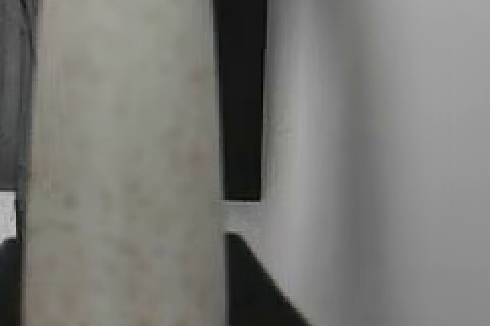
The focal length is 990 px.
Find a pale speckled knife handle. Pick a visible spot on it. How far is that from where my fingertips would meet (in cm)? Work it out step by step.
Where the fingertips would meet: at (125, 316), depth ≈ 12.1 cm
Pale speckled knife handle: at (124, 256), depth ≈ 8.7 cm
Forward = object depth - fingertip depth = 8.7 - 12.1 = -3.4 cm
Right of the fingertips ≈ 0.0 cm
Down from the fingertips ≈ -1.3 cm
Total distance = √(forward² + right² + down²) = √((-3.4)² + 0.0² + (-1.3)²) = 3.6 cm
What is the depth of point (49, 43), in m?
0.095
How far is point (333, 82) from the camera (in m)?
0.287
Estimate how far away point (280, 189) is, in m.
0.288
